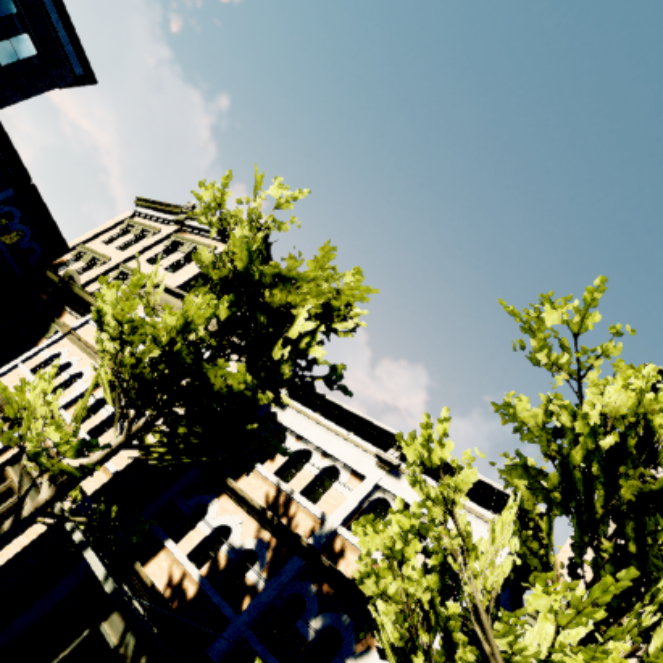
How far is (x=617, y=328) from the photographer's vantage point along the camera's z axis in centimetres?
694

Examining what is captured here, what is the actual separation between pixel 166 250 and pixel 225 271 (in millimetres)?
14410

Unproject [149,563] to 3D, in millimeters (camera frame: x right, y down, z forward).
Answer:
(-4340, 5422, 11918)

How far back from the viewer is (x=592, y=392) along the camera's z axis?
718cm

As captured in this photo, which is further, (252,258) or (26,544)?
(26,544)

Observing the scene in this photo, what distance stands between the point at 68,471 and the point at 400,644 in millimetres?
5605

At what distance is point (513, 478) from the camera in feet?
24.4

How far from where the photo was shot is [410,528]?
21.6ft

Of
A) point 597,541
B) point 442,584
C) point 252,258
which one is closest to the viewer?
point 442,584

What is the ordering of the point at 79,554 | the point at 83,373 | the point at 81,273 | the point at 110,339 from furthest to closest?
the point at 81,273
the point at 83,373
the point at 79,554
the point at 110,339

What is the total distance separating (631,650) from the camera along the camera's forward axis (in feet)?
17.8

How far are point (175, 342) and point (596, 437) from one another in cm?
629

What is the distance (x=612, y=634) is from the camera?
4694mm

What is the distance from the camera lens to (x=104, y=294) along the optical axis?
7.93 meters

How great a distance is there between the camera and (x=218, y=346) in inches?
392

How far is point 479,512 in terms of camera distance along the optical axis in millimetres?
11359

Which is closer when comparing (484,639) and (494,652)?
(494,652)

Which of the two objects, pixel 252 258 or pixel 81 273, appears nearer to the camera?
pixel 252 258

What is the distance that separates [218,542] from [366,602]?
3.86 m

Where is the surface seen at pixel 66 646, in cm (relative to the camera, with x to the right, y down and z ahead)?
(-578, 679, 1087)

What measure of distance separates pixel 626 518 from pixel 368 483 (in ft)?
22.6

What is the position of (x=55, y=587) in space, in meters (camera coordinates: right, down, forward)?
(-6.50, 5.98, 11.64)

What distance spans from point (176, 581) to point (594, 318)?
996 cm
